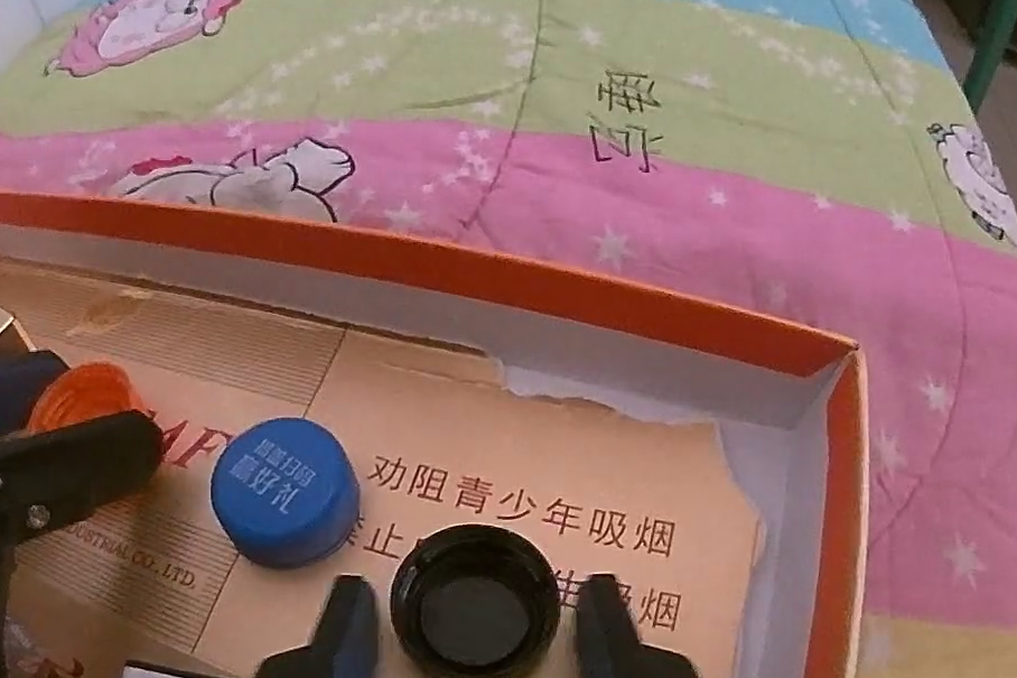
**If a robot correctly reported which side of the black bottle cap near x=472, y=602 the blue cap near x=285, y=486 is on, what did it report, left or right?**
left

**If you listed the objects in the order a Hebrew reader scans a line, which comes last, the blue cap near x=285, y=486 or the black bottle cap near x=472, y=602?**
the blue cap

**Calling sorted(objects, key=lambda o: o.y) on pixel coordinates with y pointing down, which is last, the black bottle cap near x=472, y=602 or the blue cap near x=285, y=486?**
the black bottle cap

